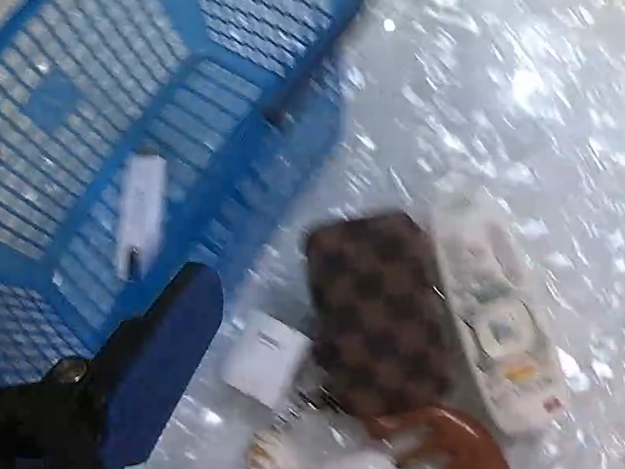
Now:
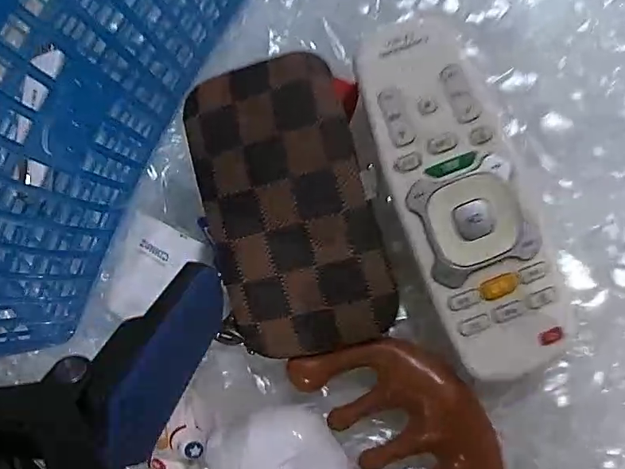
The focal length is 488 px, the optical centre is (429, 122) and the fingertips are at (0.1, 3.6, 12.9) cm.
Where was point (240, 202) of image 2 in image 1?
[347, 312]
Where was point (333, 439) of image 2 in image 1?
out of view
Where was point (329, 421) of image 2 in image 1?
[396, 462]
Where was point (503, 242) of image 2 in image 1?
[523, 344]
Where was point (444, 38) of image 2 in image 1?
[490, 203]
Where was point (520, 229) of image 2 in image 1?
[534, 336]
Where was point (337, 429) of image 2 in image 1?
[401, 467]
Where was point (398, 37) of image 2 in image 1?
[458, 199]
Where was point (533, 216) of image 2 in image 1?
[543, 328]
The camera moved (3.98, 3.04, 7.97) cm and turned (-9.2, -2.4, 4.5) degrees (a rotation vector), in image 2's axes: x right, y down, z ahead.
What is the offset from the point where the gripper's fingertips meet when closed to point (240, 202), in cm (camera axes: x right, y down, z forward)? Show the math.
In image 1: (347, 312)
Lens distortion: noticeable, but triangulation still works here
Corrected for the turn = (347, 312) rotated by (9.2, 2.4, -4.5) degrees = (383, 230)
Shift in x = 383 − 240 = 143 px
Pixels from centre = 383 − 429 = -46 px
Depth = (focal length × move right − pixels from centre × move ahead) ÷ shift = (488 × 3.98 − (-46) × 7.97) ÷ 143 = (1942.24 − (-366.62)) ÷ 143 = 2308.86 ÷ 143 = 16.1 cm
Right of the camera ≈ -6.7 cm
Down from the camera ≈ 2.8 cm
Offset = (right, down, depth) − fingertips = (-6.7, 2.8, 16.1) − (0.1, 3.6, 12.9) = (-6.8, -0.8, 3.2) cm
Between the fingers? no
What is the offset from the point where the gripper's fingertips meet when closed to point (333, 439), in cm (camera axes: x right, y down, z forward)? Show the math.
In image 1: out of view, so can't triangulate
Estimated depth ≈ 14.2 cm
Right of the camera ≈ -3.3 cm
Down from the camera ≈ 11.1 cm
Offset = (right, down, depth) − fingertips = (-3.3, 11.1, 14.2) − (0.1, 3.6, 12.9) = (-3.4, 7.5, 1.3) cm
Between the fingers? no
